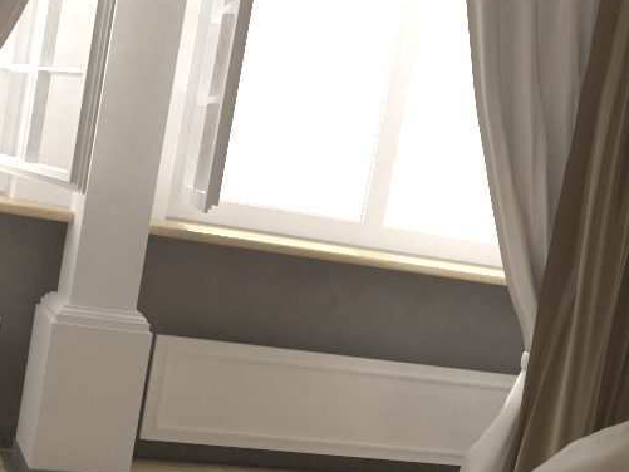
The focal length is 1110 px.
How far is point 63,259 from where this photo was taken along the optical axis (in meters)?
3.34

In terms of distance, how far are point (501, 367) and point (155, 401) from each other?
4.47 feet

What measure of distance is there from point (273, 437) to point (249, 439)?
83mm

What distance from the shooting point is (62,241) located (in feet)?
11.5

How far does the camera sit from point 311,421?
380 centimetres

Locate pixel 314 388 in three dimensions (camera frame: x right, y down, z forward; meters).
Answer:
(0.00, 0.52, 3.79)

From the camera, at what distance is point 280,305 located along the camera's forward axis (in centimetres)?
383

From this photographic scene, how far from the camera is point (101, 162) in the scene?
316cm

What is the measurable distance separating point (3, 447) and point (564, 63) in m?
2.08

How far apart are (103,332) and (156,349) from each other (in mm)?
408

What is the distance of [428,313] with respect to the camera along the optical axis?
405 cm

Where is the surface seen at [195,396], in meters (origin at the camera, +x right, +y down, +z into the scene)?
(-0.39, 0.53, 3.63)

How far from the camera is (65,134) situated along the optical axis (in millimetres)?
3473

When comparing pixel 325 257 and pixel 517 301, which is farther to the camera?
pixel 325 257

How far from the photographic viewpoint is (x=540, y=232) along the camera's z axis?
333 centimetres

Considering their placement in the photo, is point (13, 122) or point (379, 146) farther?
point (379, 146)

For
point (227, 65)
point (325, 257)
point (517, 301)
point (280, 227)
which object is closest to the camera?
point (227, 65)

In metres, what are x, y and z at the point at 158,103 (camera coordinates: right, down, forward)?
(-0.45, -0.38, 3.21)

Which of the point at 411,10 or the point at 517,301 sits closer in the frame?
the point at 517,301

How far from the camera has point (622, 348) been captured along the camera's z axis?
344cm

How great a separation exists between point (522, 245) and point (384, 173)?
0.86 meters

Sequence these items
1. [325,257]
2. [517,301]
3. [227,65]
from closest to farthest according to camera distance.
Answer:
1. [227,65]
2. [517,301]
3. [325,257]

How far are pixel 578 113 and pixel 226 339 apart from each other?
1354 mm
